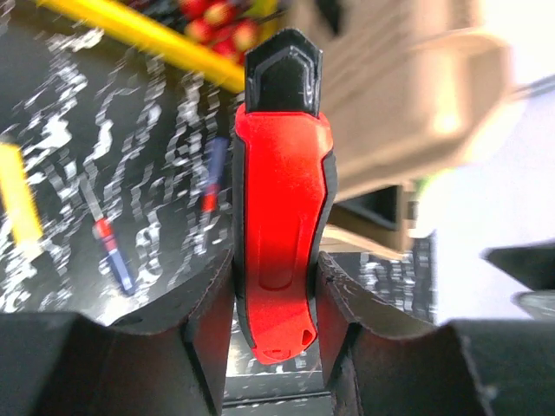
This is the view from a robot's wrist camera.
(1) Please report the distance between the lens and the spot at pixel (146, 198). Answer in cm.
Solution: Around 46.7 centimetres.
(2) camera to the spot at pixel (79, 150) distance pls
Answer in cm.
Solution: Roughly 42.6 centimetres from the viewpoint.
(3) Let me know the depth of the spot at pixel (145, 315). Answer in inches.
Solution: I'd estimate 3.0 inches.
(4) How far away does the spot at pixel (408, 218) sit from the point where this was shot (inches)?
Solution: Somewhere near 21.0 inches.
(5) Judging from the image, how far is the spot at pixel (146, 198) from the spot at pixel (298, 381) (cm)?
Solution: Around 39.5 centimetres.
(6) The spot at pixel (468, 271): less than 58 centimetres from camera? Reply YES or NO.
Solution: NO
